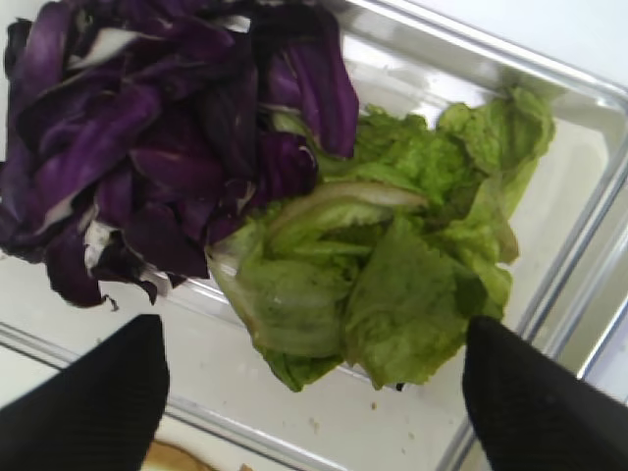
i need the depth for the cabbage at pixel <148, 147>
Answer in centimeters.
Answer:
around 14.5 cm
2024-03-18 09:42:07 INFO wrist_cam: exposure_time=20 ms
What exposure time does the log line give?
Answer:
20 ms
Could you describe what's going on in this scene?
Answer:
A pile of dark purple leaves and a pile of green leaves sit next to each other in a shiny container. Two dark, blurry gripper fingers reach in from the bottom of the view, and part of something yellowish-tan shows at the lower left edge.
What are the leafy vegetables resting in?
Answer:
A shiny, pale tray or container
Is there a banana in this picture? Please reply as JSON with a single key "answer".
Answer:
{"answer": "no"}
Is the lettuce at pixel <392, 285> nearer than 8 cm to the camera or not?
Answer:
no
distance from the cabbage at pixel <148, 147> to the lettuce at pixel <392, 285> in centimeters?
Answer:
around 8.4 cm
